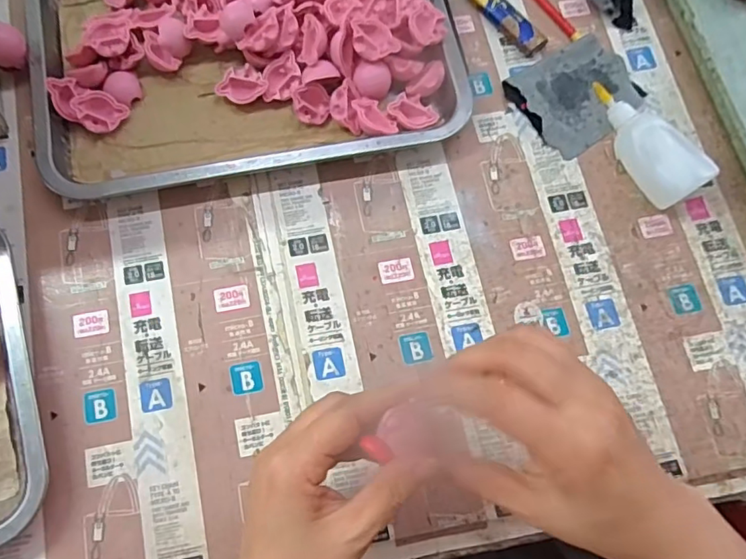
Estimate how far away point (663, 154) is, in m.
0.377
